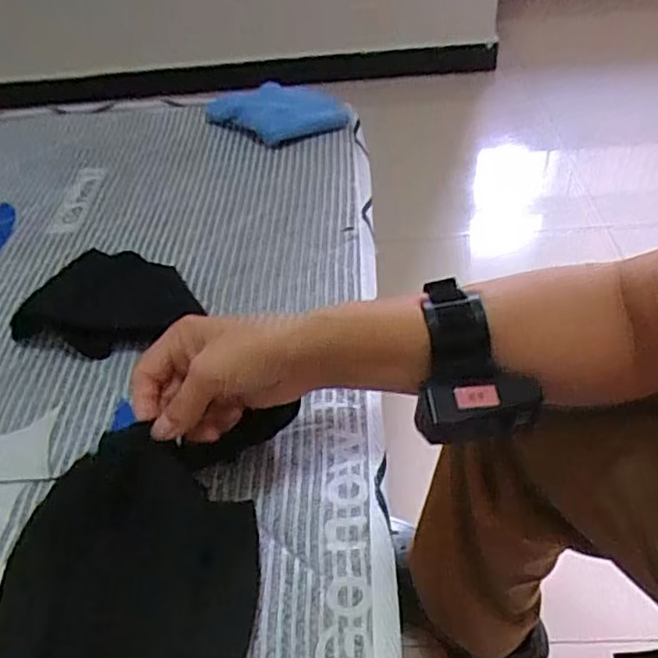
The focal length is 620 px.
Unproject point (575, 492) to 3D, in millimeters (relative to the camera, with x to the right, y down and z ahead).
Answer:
(180, 120, 455)

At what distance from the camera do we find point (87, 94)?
6.992 feet

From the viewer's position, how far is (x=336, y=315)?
36.6 centimetres

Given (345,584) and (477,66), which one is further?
(477,66)

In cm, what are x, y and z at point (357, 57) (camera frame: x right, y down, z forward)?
(10.2, -97.4, 223.2)

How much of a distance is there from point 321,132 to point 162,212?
226 millimetres

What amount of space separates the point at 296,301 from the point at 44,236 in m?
0.298

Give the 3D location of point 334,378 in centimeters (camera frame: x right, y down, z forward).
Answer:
(0.4, 3.0, 37.9)

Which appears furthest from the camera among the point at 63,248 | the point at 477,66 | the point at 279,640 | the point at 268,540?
the point at 477,66

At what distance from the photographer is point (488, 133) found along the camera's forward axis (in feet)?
8.311

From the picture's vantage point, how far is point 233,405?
0.381 m

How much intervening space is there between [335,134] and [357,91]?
1395 mm

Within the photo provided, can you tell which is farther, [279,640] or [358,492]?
[358,492]

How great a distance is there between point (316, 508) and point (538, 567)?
28.5 centimetres

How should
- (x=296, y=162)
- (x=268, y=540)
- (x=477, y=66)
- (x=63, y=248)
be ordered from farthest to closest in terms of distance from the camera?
1. (x=477, y=66)
2. (x=296, y=162)
3. (x=63, y=248)
4. (x=268, y=540)

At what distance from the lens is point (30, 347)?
527mm

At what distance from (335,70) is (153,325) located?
1.949 meters

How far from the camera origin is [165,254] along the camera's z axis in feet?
2.009

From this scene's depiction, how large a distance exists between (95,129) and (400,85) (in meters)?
1.377

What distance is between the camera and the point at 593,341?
37.7 cm

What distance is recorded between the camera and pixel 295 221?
63.2cm

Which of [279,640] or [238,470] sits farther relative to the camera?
[238,470]

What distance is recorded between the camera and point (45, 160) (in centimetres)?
75.0
